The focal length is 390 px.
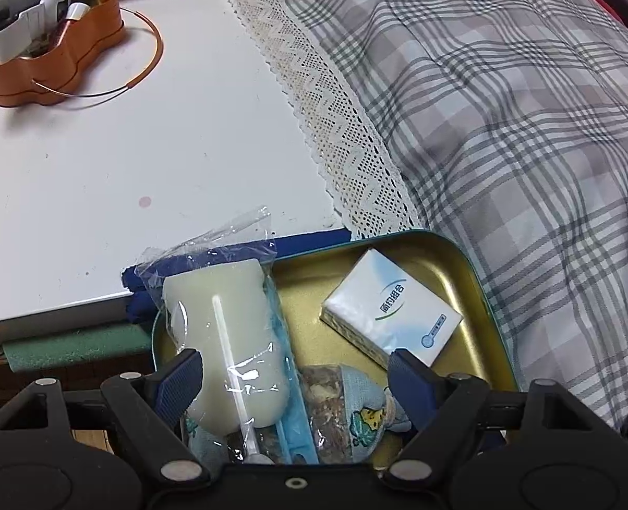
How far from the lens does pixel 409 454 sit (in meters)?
0.065

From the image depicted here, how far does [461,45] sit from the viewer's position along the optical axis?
298 millimetres

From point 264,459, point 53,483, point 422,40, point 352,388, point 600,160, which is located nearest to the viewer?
point 53,483

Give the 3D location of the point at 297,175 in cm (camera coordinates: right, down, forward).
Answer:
(-1.3, -6.4, 30.8)

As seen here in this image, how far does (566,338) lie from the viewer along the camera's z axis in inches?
8.06

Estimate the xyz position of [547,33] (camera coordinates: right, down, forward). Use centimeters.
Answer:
(25.9, -24.5, 32.0)

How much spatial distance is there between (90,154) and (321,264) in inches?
8.77

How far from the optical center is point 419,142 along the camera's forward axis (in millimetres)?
286

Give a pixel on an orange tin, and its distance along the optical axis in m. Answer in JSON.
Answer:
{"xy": [49, 61], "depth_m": 0.271}

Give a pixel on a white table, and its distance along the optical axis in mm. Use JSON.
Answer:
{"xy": [86, 174], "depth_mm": 281}

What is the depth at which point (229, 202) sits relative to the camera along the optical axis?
0.944ft

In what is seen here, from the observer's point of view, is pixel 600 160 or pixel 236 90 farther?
pixel 236 90

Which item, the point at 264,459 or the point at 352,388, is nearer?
the point at 264,459

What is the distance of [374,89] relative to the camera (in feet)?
1.052

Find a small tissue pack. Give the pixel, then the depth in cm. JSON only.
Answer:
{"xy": [390, 310], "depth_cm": 21.8}

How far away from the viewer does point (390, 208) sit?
0.291 metres

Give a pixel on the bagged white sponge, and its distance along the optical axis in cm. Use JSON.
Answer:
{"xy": [225, 338], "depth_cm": 17.5}

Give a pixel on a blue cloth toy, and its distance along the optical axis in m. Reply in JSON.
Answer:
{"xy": [363, 411], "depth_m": 0.185}

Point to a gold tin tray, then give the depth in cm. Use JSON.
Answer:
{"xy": [461, 285], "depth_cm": 24.8}

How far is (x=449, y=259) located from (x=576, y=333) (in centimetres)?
10.0

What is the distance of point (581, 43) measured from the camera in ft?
1.065

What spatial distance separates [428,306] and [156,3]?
1.605 ft

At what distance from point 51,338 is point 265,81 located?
0.997 ft
